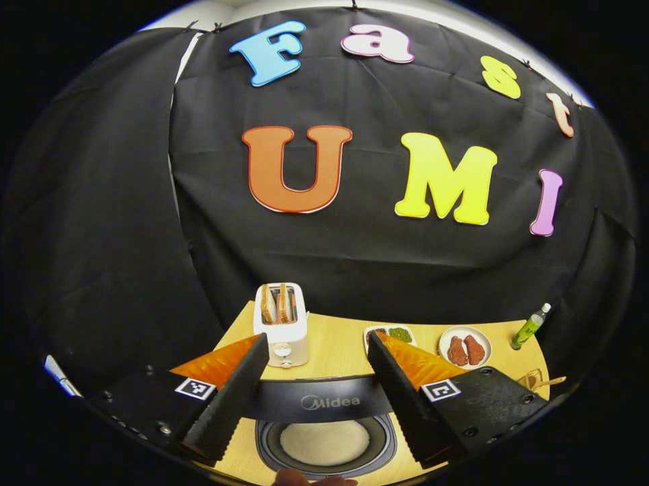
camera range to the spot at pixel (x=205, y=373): 3.0 inches
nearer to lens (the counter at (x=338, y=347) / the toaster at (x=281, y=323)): the toaster
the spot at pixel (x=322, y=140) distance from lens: 21.2 inches
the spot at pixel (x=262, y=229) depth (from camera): 25.6 inches
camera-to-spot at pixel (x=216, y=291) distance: 30.5 inches
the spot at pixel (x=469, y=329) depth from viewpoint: 20.0 inches
